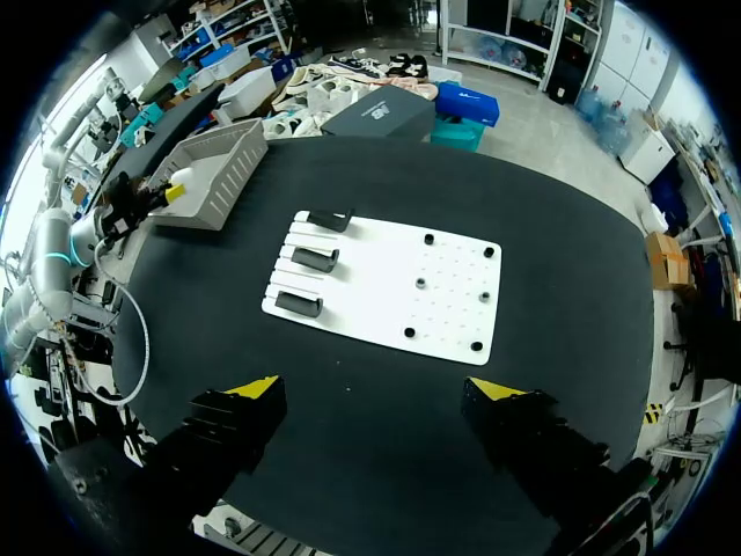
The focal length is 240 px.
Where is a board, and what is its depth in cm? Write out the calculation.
Position in the image: (452, 290)
Opposite edges: (372, 343), (397, 224)
Size in pixels = √((397 − 372)² + (343 − 224)²) = 122 px
Real size ≈ 15.8 cm
Depth = focal length × real size ÷ size in pixels = 240 × 15.8 ÷ 122 = 31.1 cm
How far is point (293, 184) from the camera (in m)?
0.381
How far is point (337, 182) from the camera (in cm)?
36.8
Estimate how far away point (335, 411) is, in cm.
26.9
